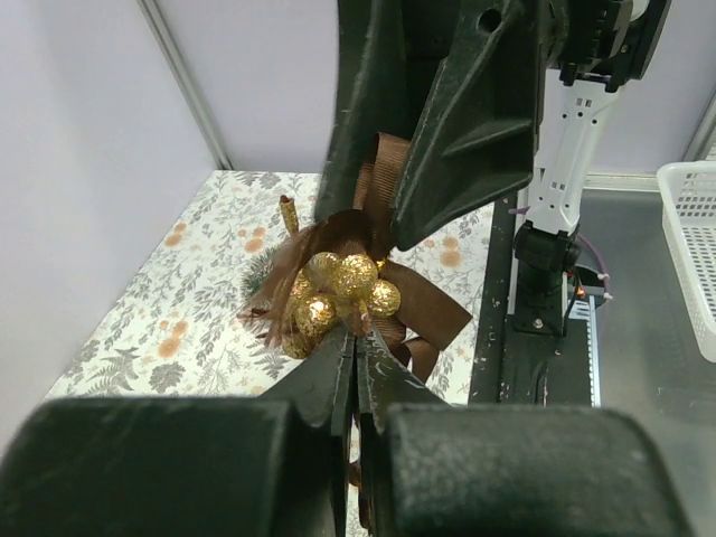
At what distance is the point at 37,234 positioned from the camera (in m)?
0.707

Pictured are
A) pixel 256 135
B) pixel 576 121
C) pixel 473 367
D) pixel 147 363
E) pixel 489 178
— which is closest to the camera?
pixel 489 178

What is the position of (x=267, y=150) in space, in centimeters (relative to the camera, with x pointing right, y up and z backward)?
(-22.7, 30.2, -107.7)

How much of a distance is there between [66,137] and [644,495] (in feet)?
2.986

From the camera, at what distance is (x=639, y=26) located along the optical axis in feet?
1.411

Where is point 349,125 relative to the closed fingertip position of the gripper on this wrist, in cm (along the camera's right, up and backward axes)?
(-0.2, 7.2, -0.8)

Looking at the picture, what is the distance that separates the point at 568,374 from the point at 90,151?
0.882 m

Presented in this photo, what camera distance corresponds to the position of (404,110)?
0.181 meters

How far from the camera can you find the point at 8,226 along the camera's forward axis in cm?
66.4

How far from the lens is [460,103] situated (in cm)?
14.6

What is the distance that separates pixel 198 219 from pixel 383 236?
0.936m

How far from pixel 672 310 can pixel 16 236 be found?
3.352ft

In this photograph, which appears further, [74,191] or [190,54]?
[190,54]

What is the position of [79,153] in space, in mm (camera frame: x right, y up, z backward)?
(-495, 210, -763)

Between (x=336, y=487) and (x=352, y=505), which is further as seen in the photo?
(x=352, y=505)

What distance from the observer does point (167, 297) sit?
858 millimetres

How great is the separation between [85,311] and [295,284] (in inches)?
33.04

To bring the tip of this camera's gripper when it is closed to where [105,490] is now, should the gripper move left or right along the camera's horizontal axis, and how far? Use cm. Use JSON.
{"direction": "left", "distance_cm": 1.6}

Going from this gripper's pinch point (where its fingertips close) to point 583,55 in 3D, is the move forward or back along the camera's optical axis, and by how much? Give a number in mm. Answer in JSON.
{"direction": "forward", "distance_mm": 128}

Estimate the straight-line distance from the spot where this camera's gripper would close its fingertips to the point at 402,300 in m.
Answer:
0.020

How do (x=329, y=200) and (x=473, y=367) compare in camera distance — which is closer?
(x=329, y=200)

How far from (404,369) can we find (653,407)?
62.6 cm

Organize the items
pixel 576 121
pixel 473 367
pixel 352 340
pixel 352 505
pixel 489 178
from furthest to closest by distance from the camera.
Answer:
pixel 473 367, pixel 576 121, pixel 489 178, pixel 352 340, pixel 352 505

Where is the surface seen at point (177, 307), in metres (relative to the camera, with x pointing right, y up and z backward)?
(-0.350, -0.066, -0.835)

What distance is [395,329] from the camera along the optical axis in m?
0.152

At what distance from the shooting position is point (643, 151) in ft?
2.679

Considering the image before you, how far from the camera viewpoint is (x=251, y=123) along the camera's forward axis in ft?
3.373
